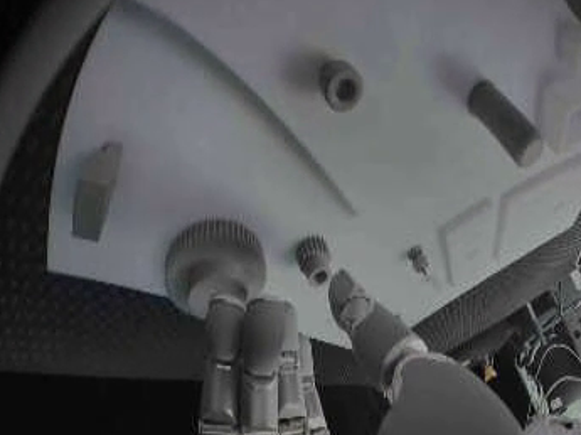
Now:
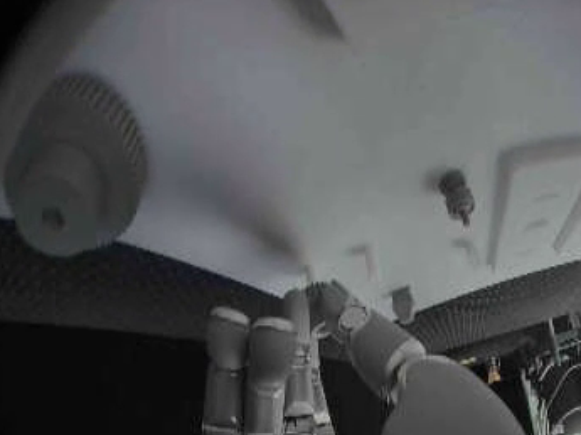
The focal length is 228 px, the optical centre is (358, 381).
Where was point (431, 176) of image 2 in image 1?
[401, 253]
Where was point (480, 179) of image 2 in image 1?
[430, 245]
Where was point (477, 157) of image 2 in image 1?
[426, 236]
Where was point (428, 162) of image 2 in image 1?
[400, 248]
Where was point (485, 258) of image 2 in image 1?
[447, 282]
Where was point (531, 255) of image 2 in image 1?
[480, 269]
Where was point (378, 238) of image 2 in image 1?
[376, 291]
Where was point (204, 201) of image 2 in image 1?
[284, 288]
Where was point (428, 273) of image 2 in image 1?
[410, 302]
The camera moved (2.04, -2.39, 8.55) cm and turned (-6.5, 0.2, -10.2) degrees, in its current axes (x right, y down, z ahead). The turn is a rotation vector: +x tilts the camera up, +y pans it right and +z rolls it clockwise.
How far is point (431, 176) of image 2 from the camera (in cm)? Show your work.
Same point in image 1: (401, 253)
Lens distortion: too large to triangulate
Depth ≈ 8.7 cm
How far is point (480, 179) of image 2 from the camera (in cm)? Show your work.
Same point in image 1: (430, 245)
Lens distortion: too large to triangulate
Depth ≈ 8.8 cm
